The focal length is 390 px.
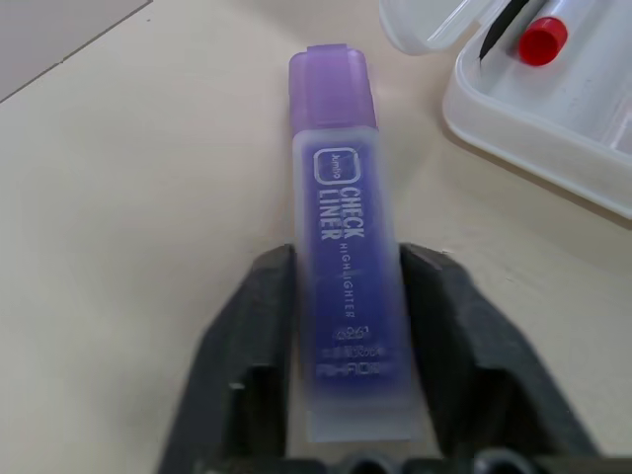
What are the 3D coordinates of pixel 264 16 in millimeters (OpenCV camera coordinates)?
(-20, -87, 152)

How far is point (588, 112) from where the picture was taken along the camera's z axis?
0.390 feet

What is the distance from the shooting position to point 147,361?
0.096m

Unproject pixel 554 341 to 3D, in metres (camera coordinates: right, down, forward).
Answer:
(0.058, 0.025, 0.093)

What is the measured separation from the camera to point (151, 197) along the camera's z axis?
117 millimetres

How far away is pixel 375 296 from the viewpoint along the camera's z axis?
8.2 cm

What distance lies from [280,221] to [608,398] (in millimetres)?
90

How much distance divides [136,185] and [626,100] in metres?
0.156

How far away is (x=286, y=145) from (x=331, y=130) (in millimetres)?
21

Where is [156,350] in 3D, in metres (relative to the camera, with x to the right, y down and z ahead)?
(-0.040, 0.028, 0.097)

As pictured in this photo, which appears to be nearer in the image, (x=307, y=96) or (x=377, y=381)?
(x=377, y=381)

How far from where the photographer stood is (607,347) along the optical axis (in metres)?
0.092

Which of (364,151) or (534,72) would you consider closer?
(364,151)

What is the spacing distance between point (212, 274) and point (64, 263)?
0.142 feet

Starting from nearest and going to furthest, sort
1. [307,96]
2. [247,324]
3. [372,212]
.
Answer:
[247,324], [372,212], [307,96]

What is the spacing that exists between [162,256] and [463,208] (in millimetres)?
86

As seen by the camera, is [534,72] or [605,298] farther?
[534,72]

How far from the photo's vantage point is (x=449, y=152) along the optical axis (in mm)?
118

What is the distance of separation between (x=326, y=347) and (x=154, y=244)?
0.199ft

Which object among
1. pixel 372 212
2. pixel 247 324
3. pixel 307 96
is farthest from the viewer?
pixel 307 96

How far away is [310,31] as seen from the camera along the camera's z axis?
146 millimetres

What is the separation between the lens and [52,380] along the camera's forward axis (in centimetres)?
9.5

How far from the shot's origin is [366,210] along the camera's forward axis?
3.69 inches
